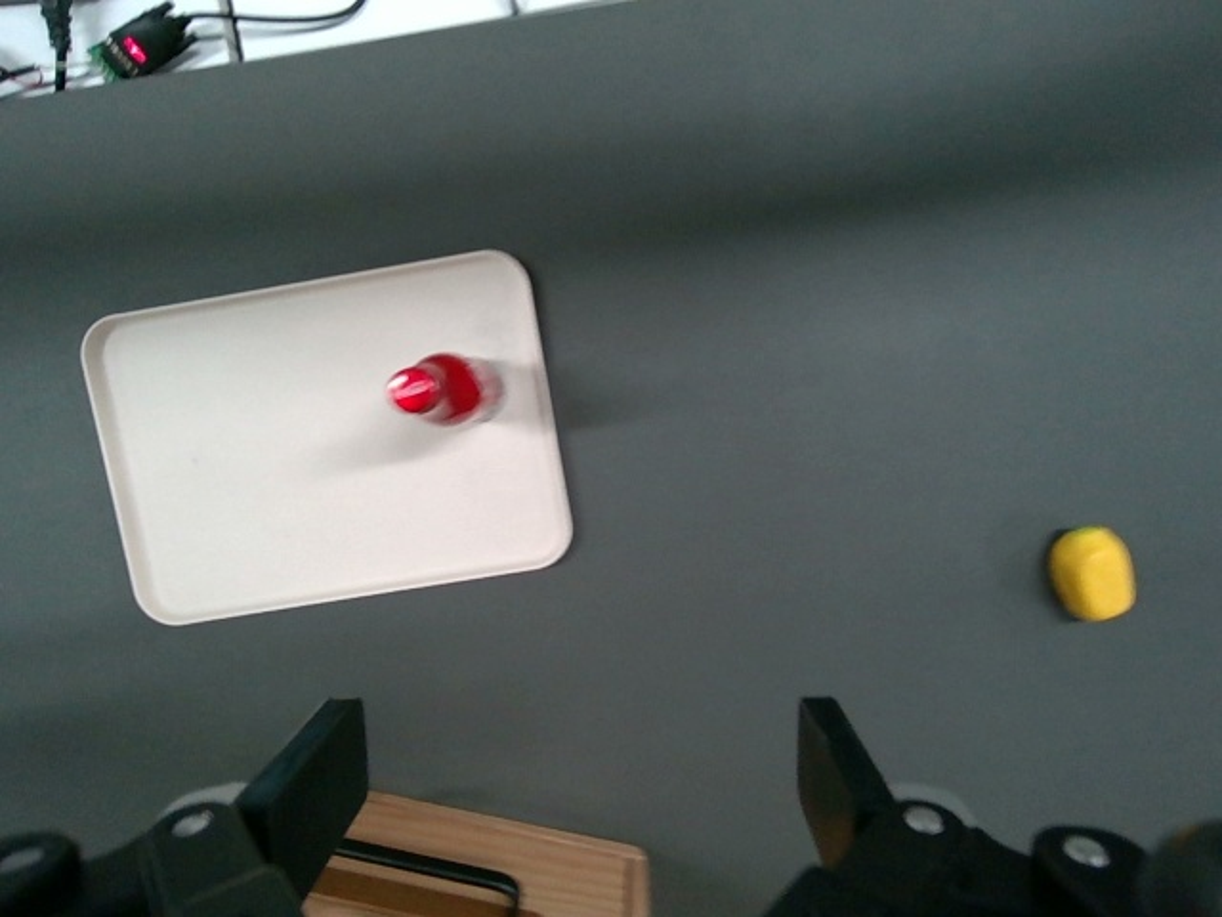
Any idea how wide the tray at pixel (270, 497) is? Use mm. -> 265 mm
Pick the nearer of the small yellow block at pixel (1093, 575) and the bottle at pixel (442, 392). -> The bottle
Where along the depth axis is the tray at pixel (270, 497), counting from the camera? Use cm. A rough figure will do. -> 62 cm
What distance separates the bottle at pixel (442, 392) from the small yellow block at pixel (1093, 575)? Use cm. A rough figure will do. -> 53 cm
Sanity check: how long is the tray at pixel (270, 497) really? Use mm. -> 379 mm
